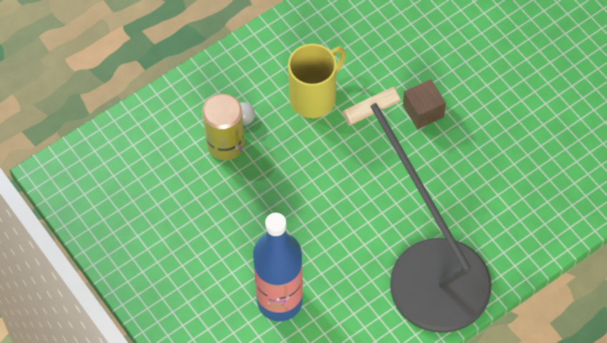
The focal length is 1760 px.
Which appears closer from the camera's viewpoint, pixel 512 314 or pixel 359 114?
pixel 359 114

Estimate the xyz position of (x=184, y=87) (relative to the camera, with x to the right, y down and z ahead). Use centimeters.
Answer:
(-20.8, -14.7, 308.2)

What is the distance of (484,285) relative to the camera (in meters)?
2.89

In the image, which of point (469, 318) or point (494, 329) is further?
point (494, 329)

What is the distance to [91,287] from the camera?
12.037ft

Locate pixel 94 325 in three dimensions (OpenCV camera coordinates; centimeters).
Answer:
(-26.9, 19.9, 227.7)

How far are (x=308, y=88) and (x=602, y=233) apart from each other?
1.795 feet

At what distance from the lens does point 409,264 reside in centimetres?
290.5

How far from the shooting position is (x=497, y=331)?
11.866 feet

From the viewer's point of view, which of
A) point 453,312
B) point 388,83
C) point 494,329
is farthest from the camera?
point 494,329

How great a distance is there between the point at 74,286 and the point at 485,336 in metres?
1.49

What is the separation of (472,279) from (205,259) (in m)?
0.44

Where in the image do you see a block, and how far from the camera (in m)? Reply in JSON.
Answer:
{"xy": [424, 103], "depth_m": 3.002}

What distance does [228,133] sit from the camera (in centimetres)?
293.0

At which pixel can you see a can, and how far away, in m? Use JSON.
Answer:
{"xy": [223, 126], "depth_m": 2.909}

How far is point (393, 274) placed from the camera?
2899mm

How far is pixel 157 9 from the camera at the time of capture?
397.6cm

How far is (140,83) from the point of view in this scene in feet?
12.76

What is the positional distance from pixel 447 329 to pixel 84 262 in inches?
24.05
